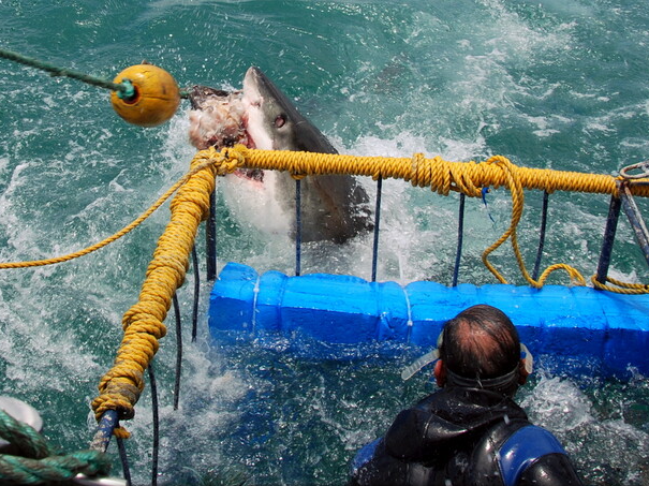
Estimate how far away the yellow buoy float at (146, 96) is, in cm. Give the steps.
Edge pixels: (110, 96), (180, 96)
Real span ≈ 24.2 cm
Span in pixels = 180 − 110 = 70 px
Focal length ≈ 650 px
Depth = focal length × real span ÷ span in pixels = 650 × 24.2 ÷ 70 = 224.7 cm
